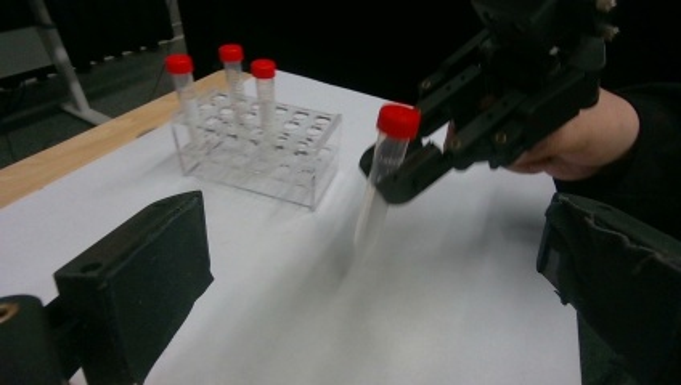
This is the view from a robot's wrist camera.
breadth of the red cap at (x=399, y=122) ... 2 centimeters
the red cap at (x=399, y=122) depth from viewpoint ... 17 centimeters
